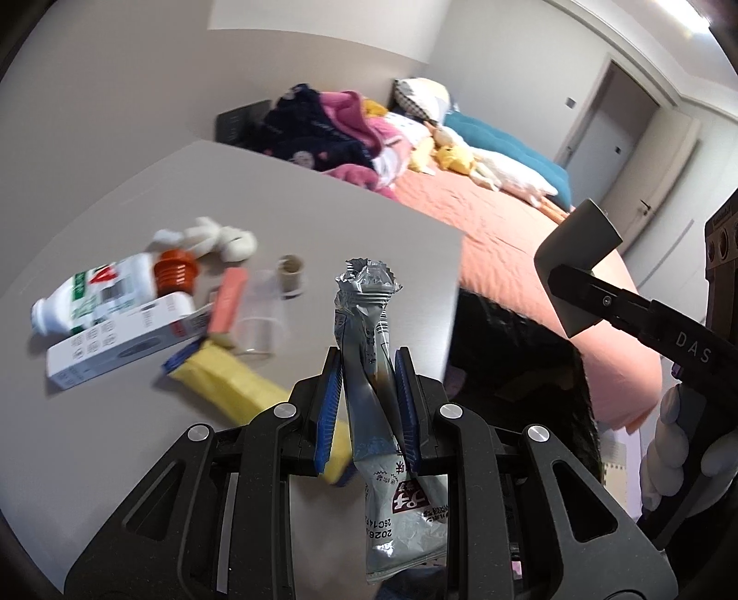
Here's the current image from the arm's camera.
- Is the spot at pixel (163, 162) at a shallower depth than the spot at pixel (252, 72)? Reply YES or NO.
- YES.
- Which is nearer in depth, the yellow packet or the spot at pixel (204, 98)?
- Closer: the yellow packet
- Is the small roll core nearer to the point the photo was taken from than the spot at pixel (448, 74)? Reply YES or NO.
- YES.
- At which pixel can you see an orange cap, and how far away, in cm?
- (175, 273), 19 cm
